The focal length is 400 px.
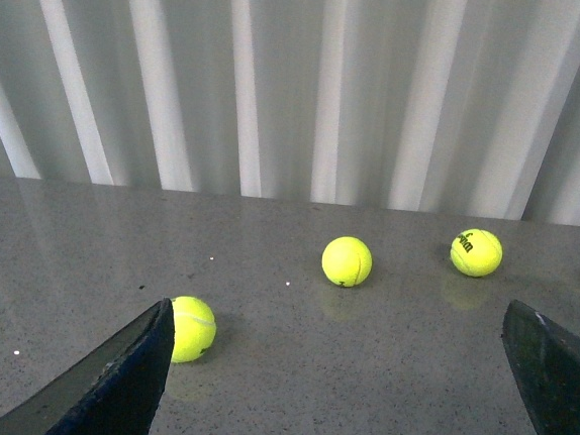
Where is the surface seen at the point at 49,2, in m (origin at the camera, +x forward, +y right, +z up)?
(0.621, -0.362, 0.323)

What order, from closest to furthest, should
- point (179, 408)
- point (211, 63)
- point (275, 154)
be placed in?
point (179, 408), point (211, 63), point (275, 154)

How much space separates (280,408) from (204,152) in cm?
51.3

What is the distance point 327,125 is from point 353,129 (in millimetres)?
44

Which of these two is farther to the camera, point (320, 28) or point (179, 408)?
point (320, 28)

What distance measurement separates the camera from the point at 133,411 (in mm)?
80

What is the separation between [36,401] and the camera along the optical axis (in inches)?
2.58

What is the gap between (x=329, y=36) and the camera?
2.042ft

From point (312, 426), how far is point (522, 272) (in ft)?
1.37

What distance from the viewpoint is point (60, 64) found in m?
0.68

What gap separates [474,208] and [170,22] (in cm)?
62.0

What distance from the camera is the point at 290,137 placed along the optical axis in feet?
2.41

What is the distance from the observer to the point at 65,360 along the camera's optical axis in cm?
42.1

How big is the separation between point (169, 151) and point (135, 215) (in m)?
0.13

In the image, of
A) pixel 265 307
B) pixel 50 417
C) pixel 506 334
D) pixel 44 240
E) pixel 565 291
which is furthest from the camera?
pixel 44 240

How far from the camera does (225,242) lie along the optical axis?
63.7 cm

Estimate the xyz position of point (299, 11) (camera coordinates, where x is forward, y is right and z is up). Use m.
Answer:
(0.626, 0.015, 0.315)

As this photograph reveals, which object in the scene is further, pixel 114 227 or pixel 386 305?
pixel 114 227

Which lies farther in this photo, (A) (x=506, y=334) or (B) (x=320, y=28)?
(B) (x=320, y=28)

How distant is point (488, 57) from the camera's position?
0.63 meters

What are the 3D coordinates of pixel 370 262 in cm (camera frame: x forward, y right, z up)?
(54.1, 10.8, -6.2)

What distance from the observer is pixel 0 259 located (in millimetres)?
577

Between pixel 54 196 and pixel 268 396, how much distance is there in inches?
23.49
